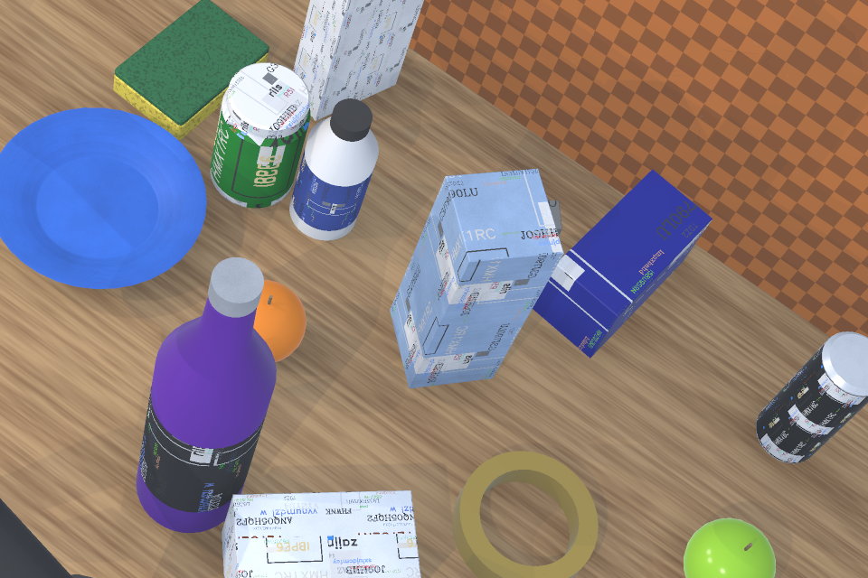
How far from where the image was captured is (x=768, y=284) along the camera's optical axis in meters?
1.86

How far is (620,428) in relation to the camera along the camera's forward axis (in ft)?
4.16

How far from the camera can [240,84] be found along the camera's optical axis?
1.21 m

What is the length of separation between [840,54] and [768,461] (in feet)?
1.58

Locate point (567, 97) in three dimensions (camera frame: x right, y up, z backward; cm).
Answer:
(15.2, 21.9, -183.8)

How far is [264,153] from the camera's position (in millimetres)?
1218

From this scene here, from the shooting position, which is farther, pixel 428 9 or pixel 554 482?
pixel 428 9

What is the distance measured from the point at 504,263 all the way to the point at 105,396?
0.32 meters

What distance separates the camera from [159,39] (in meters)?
1.32

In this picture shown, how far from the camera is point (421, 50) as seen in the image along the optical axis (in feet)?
6.32

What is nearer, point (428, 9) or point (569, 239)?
point (569, 239)

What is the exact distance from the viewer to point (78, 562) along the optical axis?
1119 mm

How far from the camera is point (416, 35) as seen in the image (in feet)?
6.28

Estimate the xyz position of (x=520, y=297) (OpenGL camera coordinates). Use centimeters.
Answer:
(6.1, -0.6, -114.4)

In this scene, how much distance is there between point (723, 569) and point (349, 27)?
498 mm

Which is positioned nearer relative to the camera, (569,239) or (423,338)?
(423,338)

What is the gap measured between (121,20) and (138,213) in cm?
19.4
